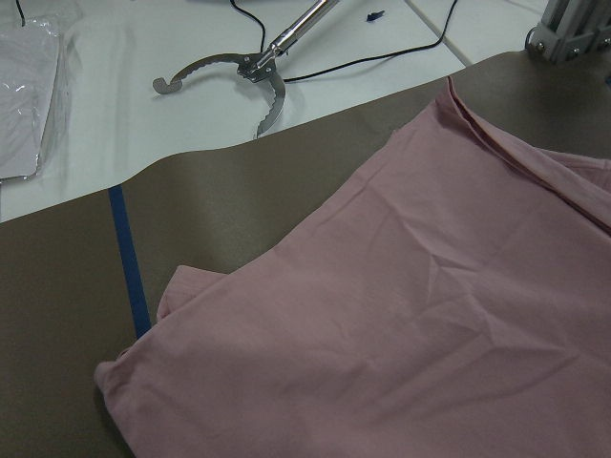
how far point (375, 356) from point (305, 259)
I need it in centimetres. Roughly is fine. 8 centimetres
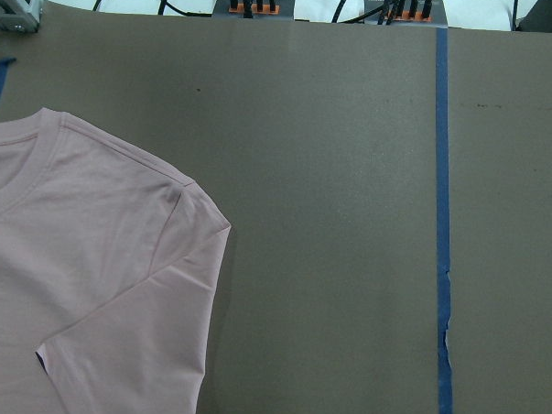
how far point (298, 413) from point (31, 5)
I need it in centimetres. Roughly is fine. 41 centimetres
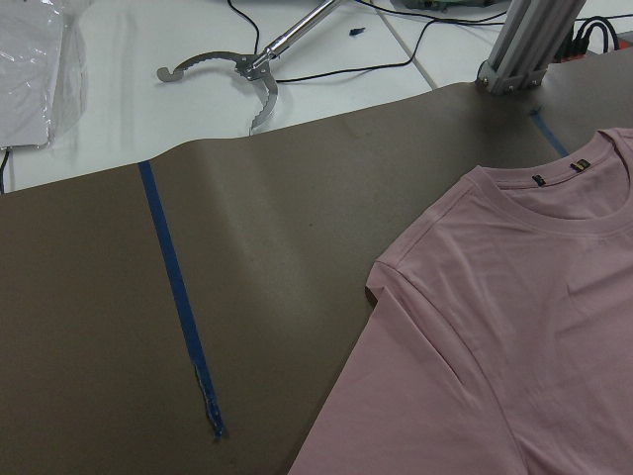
how far point (512, 367) from point (516, 334)
I need it in centimetres. Roughly is fine. 3 centimetres
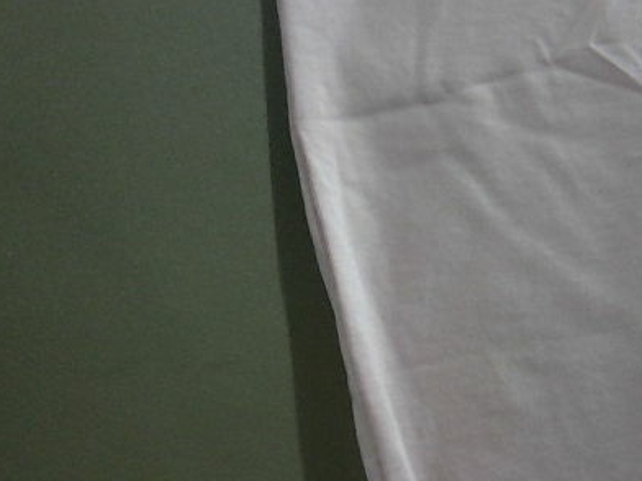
how far point (4, 8) from point (81, 177)
I need it in centimetres. Roughly is fine. 4 centimetres
